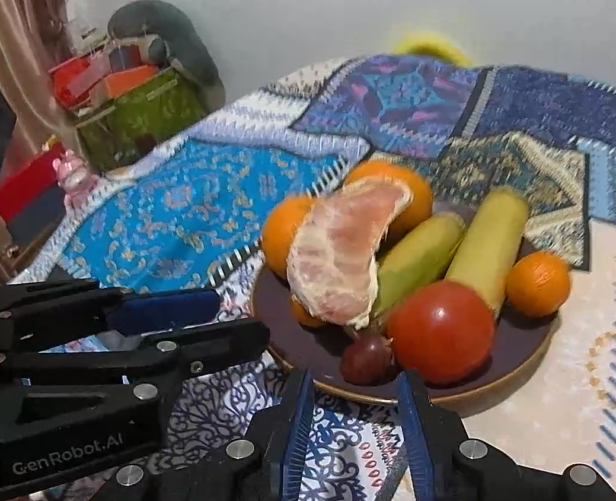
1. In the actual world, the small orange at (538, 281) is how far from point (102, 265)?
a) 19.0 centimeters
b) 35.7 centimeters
b
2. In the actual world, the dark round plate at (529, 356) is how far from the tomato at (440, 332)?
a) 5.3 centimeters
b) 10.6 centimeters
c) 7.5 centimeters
a
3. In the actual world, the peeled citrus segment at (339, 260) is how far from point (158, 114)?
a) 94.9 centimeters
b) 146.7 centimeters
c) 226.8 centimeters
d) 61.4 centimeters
b
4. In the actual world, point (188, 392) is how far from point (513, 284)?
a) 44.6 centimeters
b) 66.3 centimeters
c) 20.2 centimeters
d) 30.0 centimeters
c
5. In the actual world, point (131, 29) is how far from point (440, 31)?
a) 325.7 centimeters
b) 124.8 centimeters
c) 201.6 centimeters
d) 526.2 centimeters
b
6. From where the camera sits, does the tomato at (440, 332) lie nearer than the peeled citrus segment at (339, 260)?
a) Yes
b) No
a
